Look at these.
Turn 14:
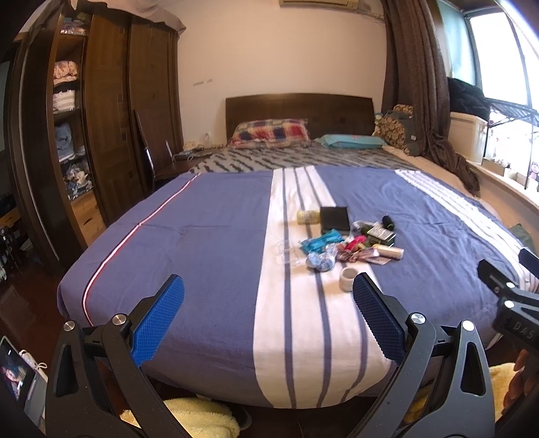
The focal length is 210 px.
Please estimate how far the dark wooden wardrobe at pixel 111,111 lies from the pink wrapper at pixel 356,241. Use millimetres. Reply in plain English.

~1662 mm

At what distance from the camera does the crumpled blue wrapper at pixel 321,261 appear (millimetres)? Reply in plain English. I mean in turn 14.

About 356 mm.

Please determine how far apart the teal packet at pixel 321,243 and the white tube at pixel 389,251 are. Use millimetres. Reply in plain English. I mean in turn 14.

About 141 mm apart.

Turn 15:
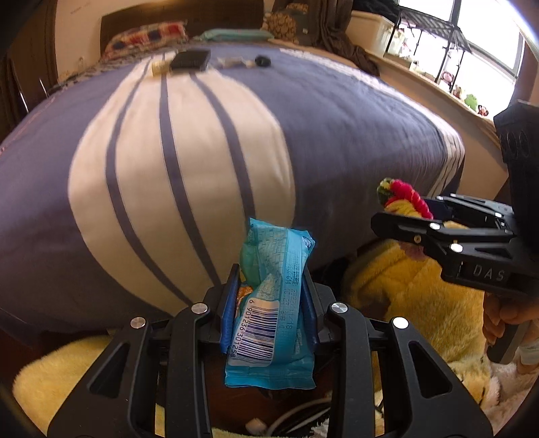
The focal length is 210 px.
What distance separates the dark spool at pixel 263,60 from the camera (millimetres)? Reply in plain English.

The depth is 335 mm.

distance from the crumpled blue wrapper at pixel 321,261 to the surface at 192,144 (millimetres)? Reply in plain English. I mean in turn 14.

About 2117 mm apart.

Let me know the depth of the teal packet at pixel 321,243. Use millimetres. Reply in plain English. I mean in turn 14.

Somewhere near 410 mm.

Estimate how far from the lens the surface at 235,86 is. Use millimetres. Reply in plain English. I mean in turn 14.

Roughly 1783 mm.

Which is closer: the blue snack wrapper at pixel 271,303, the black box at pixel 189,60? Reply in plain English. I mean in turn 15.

It looks like the blue snack wrapper is nearer.

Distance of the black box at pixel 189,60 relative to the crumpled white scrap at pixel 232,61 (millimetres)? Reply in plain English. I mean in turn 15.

It's about 87 mm.

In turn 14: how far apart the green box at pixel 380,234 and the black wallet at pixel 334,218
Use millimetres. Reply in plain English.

Just about 117 mm.

